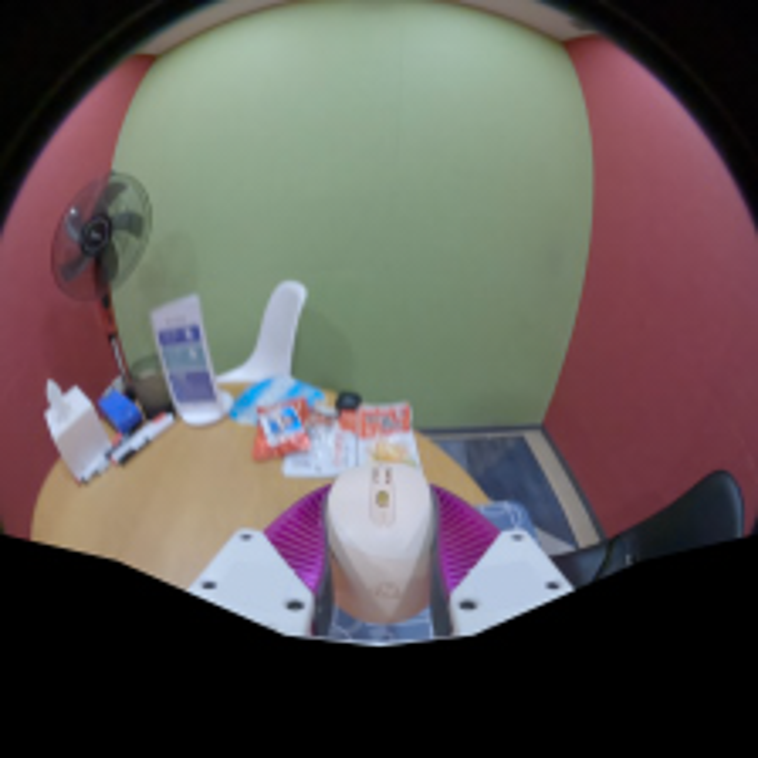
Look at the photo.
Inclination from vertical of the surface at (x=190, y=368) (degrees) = 4
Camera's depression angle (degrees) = 31
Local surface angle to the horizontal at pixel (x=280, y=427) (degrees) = 12
